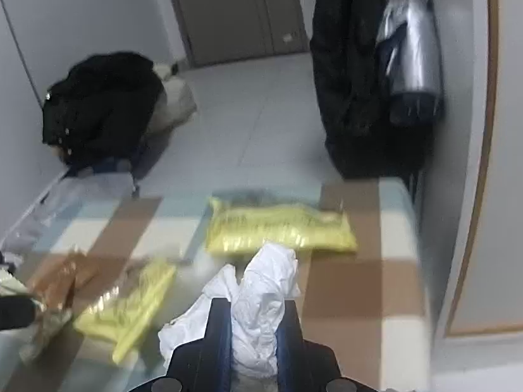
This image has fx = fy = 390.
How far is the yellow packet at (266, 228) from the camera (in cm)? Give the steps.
True span ≈ 13.0 cm
Edge pixels: (208, 225), (354, 235)
Span in the image = √((354 - 208)² + (235 - 225)²) = 146 px
Depth = focal length · true span / span in the image = 390 · 13.0 / 146 = 34.7 cm
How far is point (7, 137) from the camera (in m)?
1.21
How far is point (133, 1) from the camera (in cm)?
206.5
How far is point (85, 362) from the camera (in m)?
0.30
